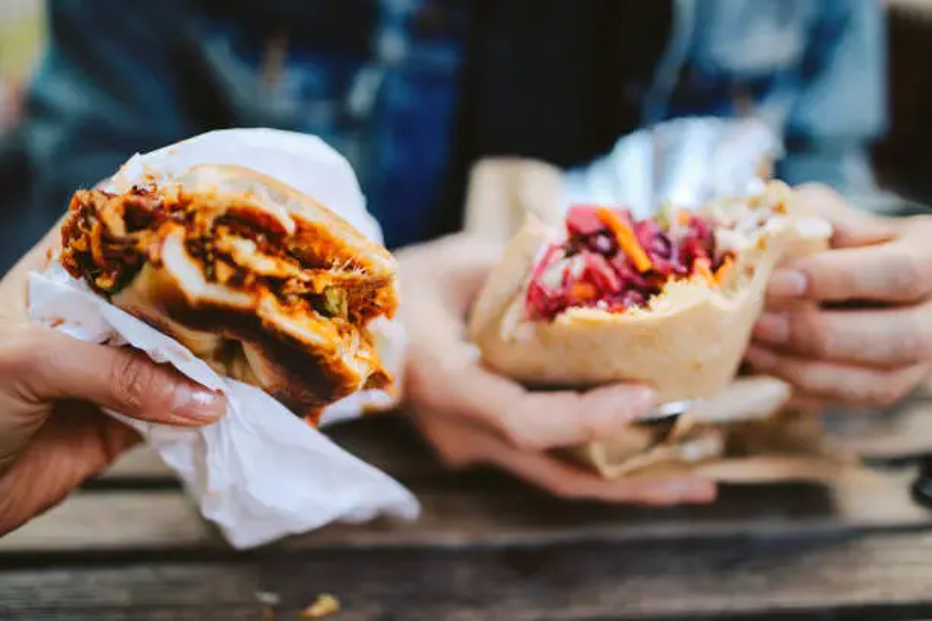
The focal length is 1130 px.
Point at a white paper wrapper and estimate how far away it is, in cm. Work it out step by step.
Location: (255, 428)
Opposite edges: (188, 142), (291, 531)
Span in pixels = sqrt((291 - 188)**2 + (531 - 142)**2) = 402 px
Real span ~ 16.8 cm
Distance = focal length * real span / span in pixels = 1130 * 16.8 / 402 = 47.2 cm
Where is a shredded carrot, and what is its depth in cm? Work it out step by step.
Location: (625, 238)
Opposite edges: (602, 207), (647, 270)
Span in pixels = sqrt((647 - 602)**2 + (270 - 207)**2) = 77 px
Real span ~ 3.4 cm
Distance = focal length * real span / span in pixels = 1130 * 3.4 / 77 = 49.9 cm
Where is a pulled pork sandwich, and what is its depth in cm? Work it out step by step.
Location: (241, 277)
Opposite edges: (70, 204), (390, 378)
Span in pixels = sqrt((390 - 70)**2 + (378 - 204)**2) = 364 px
Real span ~ 13.1 cm
Distance = focal length * real span / span in pixels = 1130 * 13.1 / 364 = 40.7 cm
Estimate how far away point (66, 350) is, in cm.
42.2
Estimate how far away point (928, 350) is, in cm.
53.3
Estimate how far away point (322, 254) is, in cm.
42.0
